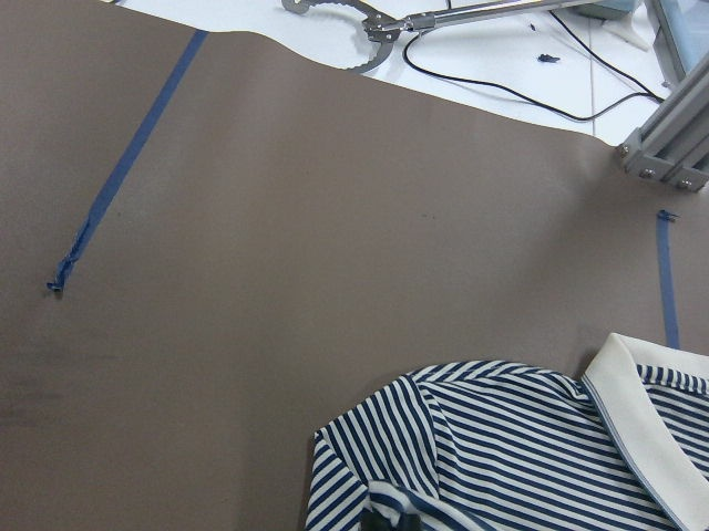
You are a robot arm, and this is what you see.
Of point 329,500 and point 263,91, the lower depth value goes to point 329,500.
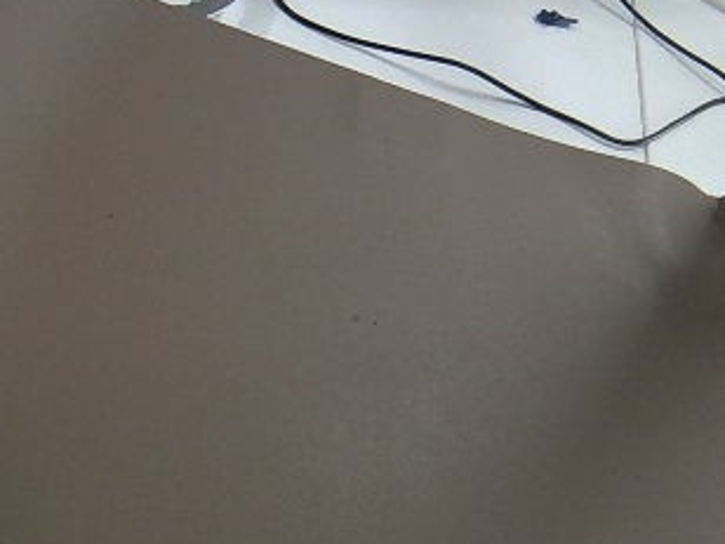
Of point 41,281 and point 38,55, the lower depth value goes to point 41,281.
